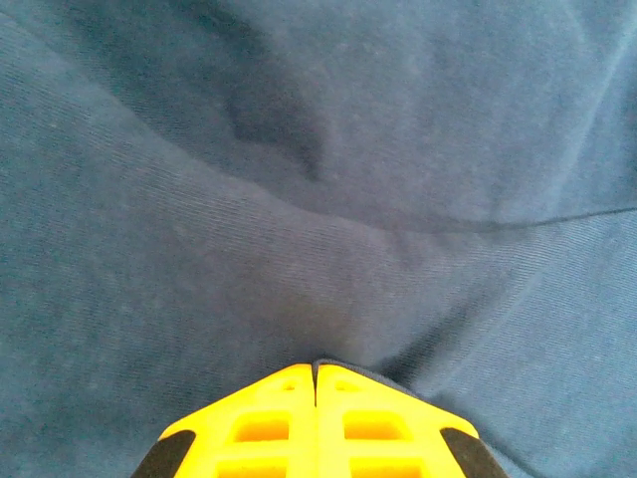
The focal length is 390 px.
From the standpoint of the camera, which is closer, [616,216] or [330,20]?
[330,20]

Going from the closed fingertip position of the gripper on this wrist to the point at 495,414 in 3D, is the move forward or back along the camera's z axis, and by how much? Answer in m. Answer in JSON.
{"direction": "forward", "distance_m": 0.021}

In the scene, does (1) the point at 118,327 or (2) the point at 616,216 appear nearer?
(1) the point at 118,327

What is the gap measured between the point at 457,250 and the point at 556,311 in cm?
3.9

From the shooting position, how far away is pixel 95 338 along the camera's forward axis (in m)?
0.091

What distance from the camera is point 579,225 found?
11.9cm

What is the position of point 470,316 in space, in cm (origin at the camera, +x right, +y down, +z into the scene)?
(4.5, 2.2, 11.2)

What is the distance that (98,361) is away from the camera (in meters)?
0.091

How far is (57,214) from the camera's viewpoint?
0.089 meters

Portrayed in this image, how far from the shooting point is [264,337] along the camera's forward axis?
99 millimetres

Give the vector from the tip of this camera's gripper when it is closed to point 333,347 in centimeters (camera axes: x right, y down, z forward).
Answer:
(0.5, -0.7, 1.0)

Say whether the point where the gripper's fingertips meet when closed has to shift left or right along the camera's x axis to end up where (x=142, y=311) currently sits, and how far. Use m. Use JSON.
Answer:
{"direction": "left", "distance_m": 0.041}

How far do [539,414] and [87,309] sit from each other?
0.425 ft

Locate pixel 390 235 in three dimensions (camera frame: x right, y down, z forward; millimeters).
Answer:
(21, -1, 106)

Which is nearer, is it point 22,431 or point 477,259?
point 22,431

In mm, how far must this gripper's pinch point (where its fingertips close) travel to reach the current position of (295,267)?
30

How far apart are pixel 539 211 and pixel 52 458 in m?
0.143

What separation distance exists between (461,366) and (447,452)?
59mm

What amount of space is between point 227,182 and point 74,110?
0.037 m

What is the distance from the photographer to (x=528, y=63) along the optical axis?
0.114 metres

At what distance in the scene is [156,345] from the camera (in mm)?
94

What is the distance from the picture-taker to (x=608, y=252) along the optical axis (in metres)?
0.121

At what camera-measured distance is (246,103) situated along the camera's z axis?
97 mm

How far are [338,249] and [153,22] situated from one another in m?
0.070

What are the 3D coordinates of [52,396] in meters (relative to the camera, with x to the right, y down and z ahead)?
(-0.060, 0.036, 0.089)
